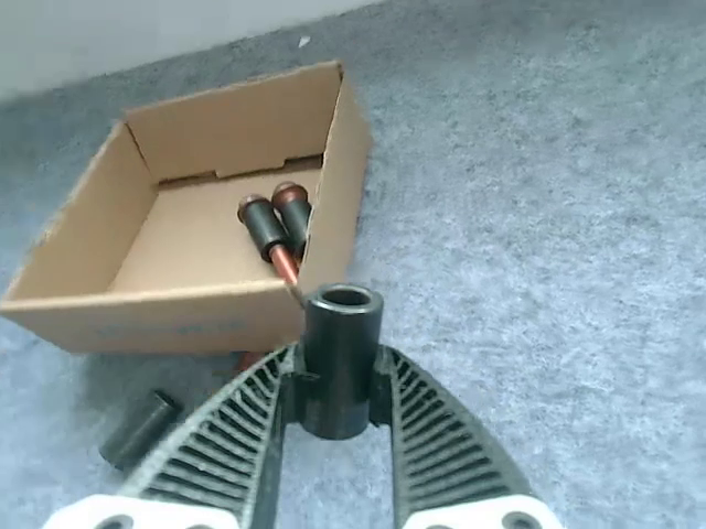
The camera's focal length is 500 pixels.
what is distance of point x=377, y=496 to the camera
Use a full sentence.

The depth of point x=377, y=496 is 18.8 cm.

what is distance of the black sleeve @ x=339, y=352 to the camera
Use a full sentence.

The depth of the black sleeve @ x=339, y=352 is 11.1 cm.

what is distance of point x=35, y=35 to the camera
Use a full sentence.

The depth of point x=35, y=35 is 46.1 cm.

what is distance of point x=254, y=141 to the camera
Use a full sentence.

The depth of point x=254, y=141 is 30.5 cm.

